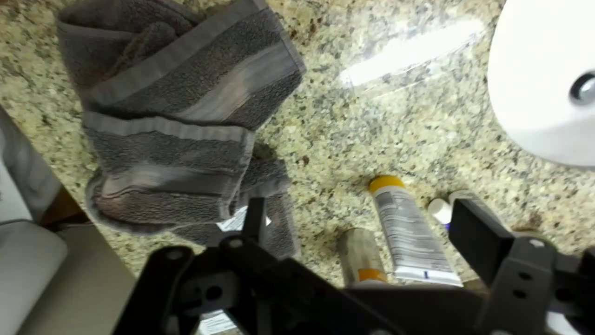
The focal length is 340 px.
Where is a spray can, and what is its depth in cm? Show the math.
Pixel: (360, 251)
Opposite edges: (341, 262), (379, 253)
Apparent size = √((379 − 341)² + (262 − 253)²) = 39 px
Actual size ≈ 4.9 cm
Distance = focal length × actual size / apparent size = 340 × 4.9 / 39 = 42.7 cm
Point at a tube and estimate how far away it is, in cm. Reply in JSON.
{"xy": [408, 229], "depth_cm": 34.7}
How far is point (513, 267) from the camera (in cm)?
9.5
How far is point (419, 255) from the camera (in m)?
0.317
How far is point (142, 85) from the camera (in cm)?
29.2
